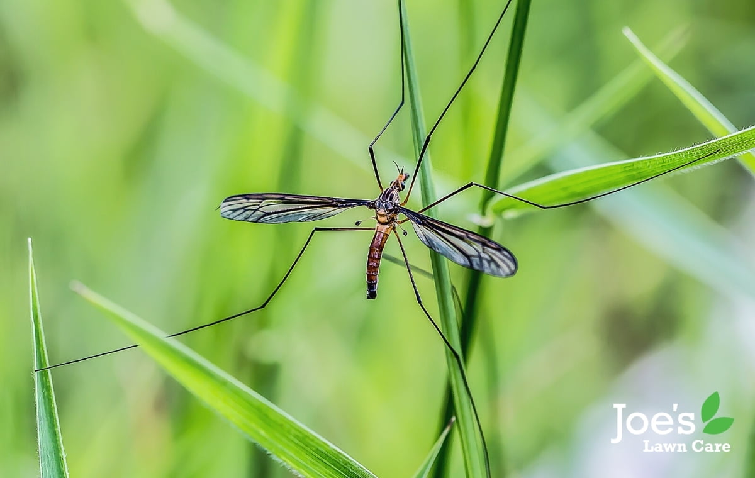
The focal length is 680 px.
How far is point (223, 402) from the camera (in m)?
0.061
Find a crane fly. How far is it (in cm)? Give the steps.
Position in the image: (385, 225)
Edges: (226, 198), (514, 259)
Span in pixels = √((514 - 226)² + (259 - 198)²) = 294 px
Actual span ≈ 3.7 cm
Distance = focal length × actual span / span in pixels = 680 × 3.7 / 294 = 8.6 cm
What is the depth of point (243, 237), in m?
0.094
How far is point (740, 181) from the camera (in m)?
0.110
